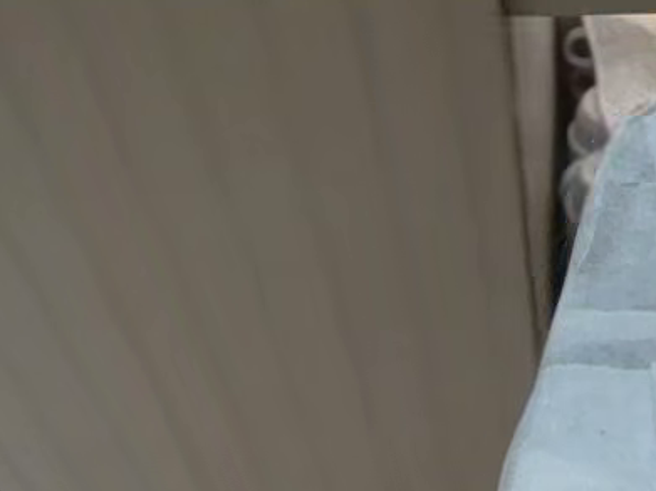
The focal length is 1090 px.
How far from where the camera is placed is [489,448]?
760mm

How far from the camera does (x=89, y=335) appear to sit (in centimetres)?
73.6

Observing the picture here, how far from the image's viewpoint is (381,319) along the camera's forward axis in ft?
2.224

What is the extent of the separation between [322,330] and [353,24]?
0.768ft

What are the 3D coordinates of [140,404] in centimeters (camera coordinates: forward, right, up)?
(78.5, -11.9, -10.5)

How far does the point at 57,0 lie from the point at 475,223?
0.235 metres

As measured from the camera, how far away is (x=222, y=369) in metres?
0.741

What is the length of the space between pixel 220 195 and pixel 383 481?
0.292m

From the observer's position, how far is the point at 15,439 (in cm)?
84.2

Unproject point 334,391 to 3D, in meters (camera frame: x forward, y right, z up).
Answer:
(0.738, 0.008, -0.095)

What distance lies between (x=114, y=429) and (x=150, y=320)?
0.131 meters

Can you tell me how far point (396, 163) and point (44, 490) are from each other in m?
0.449

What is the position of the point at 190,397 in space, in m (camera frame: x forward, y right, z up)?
(0.769, -0.085, -0.100)

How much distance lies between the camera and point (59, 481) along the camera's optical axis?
2.876 ft

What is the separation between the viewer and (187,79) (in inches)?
22.33

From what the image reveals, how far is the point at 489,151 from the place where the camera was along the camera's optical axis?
56.3 centimetres

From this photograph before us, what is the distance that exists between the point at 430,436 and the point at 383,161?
25.3 cm

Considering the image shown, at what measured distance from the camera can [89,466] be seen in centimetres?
85.4
